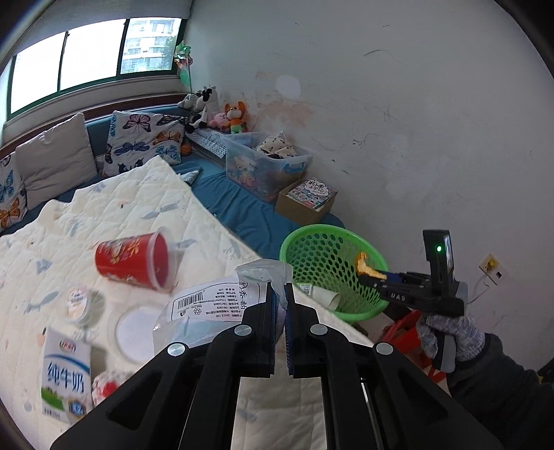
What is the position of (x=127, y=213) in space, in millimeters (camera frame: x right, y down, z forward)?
(-317, -48, 375)

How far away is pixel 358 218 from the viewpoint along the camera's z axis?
1067mm

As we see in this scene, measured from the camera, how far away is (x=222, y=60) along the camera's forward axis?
4.019ft

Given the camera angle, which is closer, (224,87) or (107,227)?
(107,227)

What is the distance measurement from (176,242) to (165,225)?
0.056 metres

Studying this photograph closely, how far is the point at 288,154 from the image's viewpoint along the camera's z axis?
103.2 cm

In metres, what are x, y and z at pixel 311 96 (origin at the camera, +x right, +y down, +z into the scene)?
(0.188, -0.751, 0.958)

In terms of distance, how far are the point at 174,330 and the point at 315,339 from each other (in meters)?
0.104

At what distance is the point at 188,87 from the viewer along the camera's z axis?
1529 mm

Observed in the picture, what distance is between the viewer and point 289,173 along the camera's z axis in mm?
1035

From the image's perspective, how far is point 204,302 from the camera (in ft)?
0.449

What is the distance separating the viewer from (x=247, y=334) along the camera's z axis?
7.8 cm

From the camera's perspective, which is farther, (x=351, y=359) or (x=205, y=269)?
(x=205, y=269)

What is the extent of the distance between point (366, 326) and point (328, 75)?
1.366 m

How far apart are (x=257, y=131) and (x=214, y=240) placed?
1.169m

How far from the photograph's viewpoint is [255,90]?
3.857 feet

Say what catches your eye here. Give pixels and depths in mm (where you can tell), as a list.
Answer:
- quilted bed [69,221]
- crumpled wrapper [104,386]
- printed label [214,303]: 134 mm
- cardboard box [306,198]: 1039 mm
- clear storage bin [266,166]
- basket [324,252]: 586 mm
